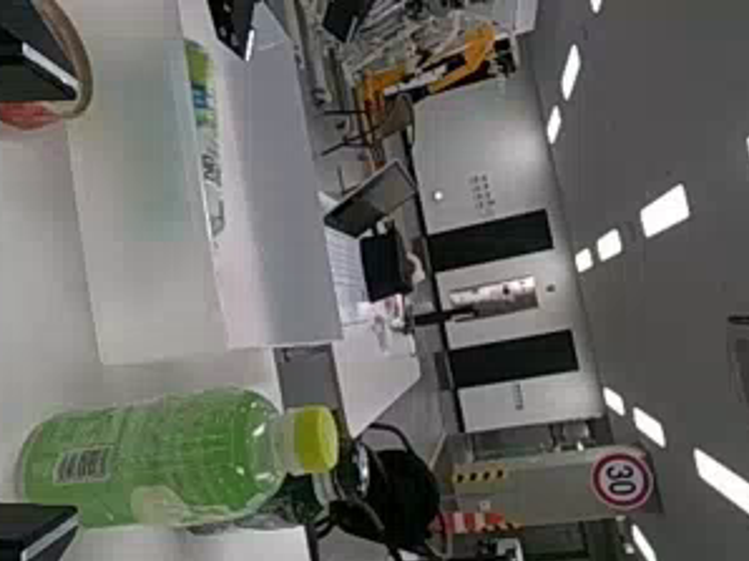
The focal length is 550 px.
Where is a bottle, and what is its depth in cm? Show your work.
Location: (184, 459)
Endpoints: (20, 484), (336, 439)
Size in the image = sqrt((336 - 20)^2 + (484 - 439)^2) = 319 px
True size ≈ 15.2 cm
Depth = focal length * true size / size in the image = 550 * 15.2 / 319 = 26.2 cm
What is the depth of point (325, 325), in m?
0.569
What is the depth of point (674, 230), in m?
4.503
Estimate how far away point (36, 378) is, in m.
0.284
